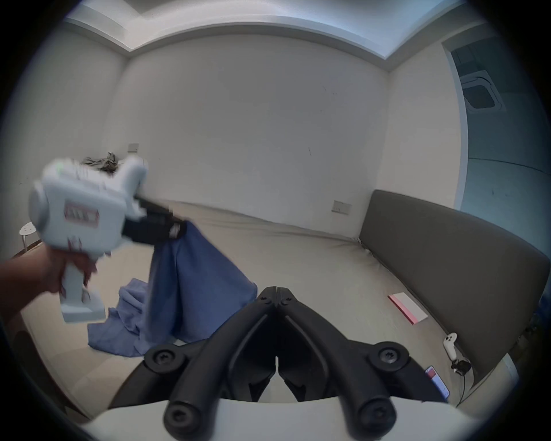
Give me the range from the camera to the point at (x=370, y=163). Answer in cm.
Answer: Roughly 123.8 centimeters from the viewpoint.
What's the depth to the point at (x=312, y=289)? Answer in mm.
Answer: I'd say 615 millimeters.
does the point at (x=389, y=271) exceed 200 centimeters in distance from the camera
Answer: Nope
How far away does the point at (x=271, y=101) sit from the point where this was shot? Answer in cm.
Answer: About 111.8 centimeters from the camera.
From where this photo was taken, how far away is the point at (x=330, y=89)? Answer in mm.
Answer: The camera is 1070 millimeters from the point at (x=330, y=89).
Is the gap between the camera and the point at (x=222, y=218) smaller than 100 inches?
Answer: Yep
